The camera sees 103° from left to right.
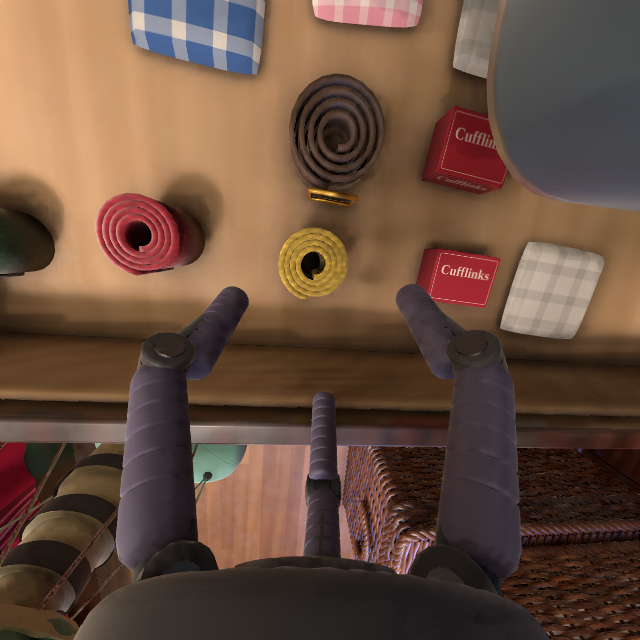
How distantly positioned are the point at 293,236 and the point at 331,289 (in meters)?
0.051

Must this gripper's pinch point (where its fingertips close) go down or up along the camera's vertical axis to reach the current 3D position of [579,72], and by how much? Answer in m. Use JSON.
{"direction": "up", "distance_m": 0.067}

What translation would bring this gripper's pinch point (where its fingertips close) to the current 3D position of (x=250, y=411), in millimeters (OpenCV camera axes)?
(-50, 52, 49)

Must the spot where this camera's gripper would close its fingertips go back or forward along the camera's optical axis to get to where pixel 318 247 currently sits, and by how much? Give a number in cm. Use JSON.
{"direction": "forward", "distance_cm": 6.9}

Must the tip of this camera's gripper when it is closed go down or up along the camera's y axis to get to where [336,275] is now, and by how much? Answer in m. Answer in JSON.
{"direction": "up", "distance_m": 0.048}

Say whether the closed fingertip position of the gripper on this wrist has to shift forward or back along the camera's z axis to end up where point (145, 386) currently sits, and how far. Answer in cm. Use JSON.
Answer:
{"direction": "back", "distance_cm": 6.3}

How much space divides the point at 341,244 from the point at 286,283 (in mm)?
53

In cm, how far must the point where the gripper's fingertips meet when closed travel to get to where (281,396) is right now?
7.7

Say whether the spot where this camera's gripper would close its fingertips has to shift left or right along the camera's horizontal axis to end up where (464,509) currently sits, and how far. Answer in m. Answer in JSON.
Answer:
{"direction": "right", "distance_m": 0.026}

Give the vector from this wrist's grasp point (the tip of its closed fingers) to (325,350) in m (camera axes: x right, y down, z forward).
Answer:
(0.005, 0.021, 0.152)

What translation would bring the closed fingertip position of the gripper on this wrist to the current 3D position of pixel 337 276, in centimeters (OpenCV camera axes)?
(1.3, -4.7, 7.7)

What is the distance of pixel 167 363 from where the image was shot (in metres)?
0.071

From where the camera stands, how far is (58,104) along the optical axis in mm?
209

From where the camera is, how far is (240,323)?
0.270 m

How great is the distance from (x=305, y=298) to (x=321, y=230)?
54mm

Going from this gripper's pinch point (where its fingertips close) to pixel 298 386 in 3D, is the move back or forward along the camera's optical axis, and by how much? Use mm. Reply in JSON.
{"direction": "forward", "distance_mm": 72}

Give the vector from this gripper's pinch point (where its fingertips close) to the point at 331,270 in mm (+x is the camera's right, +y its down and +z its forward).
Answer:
(8, -52, 75)

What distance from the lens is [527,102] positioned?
7.3cm

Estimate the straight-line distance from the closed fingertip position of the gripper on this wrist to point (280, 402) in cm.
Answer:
7.7

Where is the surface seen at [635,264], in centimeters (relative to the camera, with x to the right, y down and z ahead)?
(36.3, -6.4, 29.3)
